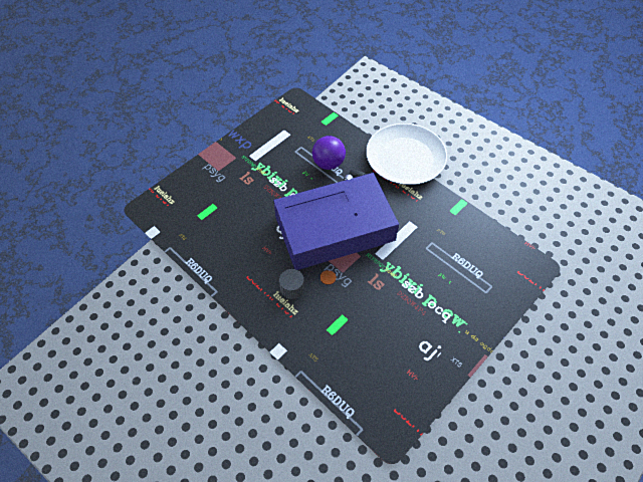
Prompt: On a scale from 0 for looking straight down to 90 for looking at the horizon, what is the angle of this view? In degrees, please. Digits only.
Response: 33

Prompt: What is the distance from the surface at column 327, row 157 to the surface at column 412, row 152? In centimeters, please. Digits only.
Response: 16.3

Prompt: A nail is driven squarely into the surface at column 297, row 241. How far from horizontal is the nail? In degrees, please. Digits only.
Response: 90

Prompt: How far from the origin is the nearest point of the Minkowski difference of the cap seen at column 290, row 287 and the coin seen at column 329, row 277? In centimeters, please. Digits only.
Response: 2.7

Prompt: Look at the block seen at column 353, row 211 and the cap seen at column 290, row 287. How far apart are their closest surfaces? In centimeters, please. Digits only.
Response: 1.3

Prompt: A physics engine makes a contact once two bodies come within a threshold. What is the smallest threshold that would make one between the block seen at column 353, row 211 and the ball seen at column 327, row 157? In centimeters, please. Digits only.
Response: 5.0

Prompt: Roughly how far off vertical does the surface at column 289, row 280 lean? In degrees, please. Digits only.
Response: 90

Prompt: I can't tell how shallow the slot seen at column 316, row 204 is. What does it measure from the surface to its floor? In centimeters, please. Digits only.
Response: 0.3

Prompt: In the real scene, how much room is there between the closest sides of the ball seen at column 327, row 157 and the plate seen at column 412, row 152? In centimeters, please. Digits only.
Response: 3.8

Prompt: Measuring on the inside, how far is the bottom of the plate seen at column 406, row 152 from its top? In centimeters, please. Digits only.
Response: 1.4

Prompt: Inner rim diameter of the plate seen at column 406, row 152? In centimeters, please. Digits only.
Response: 13.5

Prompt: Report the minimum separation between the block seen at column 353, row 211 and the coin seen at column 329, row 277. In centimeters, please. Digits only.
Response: 1.6

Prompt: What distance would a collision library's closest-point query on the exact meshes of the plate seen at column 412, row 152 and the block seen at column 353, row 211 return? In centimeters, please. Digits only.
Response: 2.5

